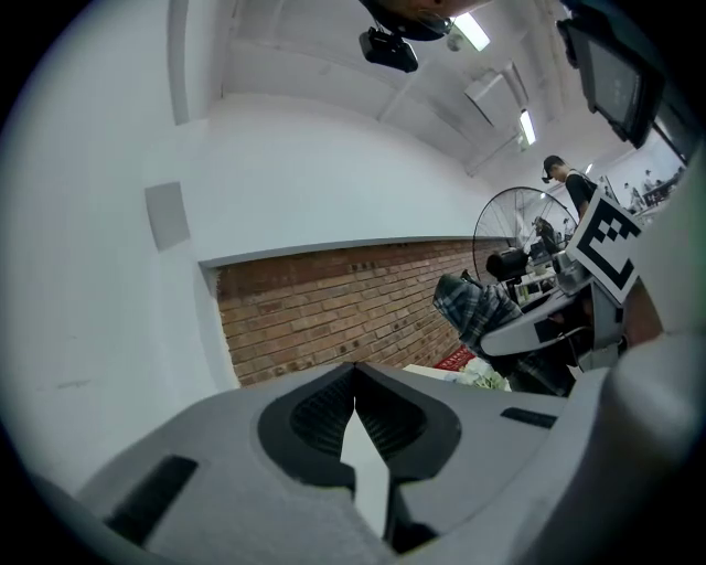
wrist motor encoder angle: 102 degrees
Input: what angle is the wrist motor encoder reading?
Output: 102 degrees
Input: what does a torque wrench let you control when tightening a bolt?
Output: how much torque is applied
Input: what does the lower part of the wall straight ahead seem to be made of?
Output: it seems to be made of bricks.
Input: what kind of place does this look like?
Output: it looks like an indoor workshop or lab with white walls and ceiling lights.
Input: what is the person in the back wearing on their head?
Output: cap
Input: More than 30 cm between the camera and the spot at 471,309?
Output: No.
